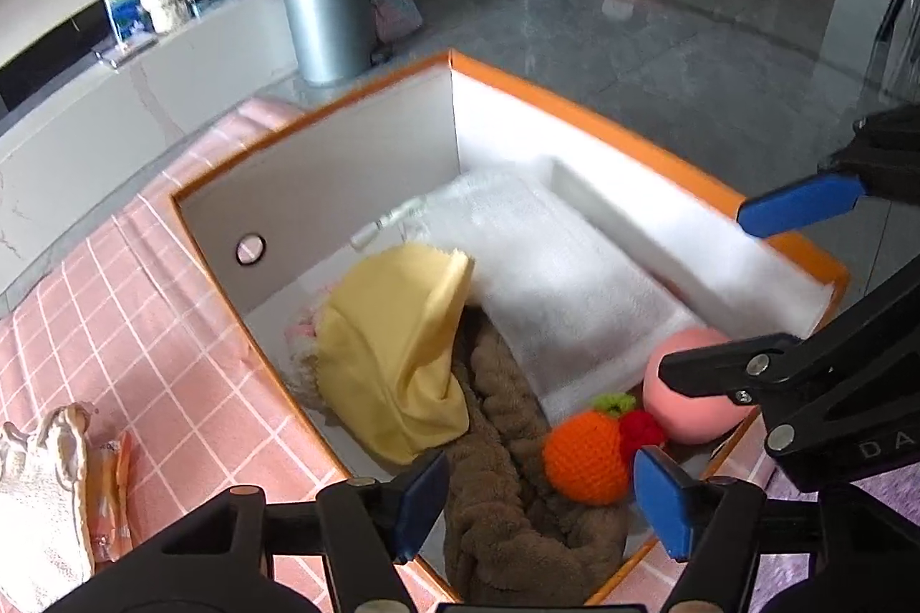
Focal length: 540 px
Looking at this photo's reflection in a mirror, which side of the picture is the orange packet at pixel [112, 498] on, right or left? right
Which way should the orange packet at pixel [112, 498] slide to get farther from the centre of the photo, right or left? left
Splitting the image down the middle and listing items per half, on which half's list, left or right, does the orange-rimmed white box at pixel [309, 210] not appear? right
